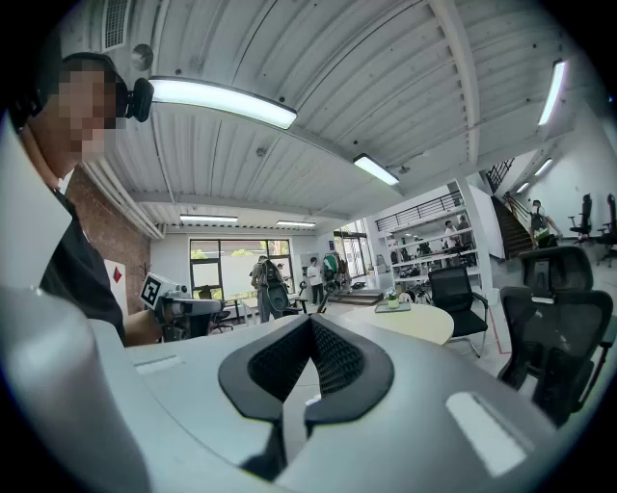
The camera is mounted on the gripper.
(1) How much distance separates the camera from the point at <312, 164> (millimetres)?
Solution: It's roughly 2227 millimetres from the lens.
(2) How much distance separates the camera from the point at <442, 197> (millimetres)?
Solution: It's roughly 6148 millimetres from the lens.
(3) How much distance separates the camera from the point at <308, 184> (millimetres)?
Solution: It's roughly 2822 millimetres from the lens.
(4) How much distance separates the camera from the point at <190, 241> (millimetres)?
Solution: It's roughly 3819 millimetres from the lens.
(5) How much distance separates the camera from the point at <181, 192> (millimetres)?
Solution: It's roughly 2120 millimetres from the lens.
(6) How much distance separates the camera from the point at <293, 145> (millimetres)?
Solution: It's roughly 1771 millimetres from the lens.
